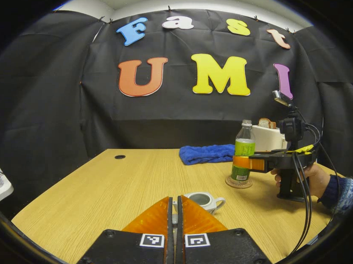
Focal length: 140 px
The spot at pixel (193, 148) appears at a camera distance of 621 millimeters.
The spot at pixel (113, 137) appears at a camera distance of 762 millimeters.
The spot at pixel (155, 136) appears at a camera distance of 737 millimeters.
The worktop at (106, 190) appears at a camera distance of 306 millimeters.
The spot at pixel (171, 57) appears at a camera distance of 713 millimeters.
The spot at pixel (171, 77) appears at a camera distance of 715 millimeters.
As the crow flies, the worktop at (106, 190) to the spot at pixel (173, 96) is 605 millimeters.
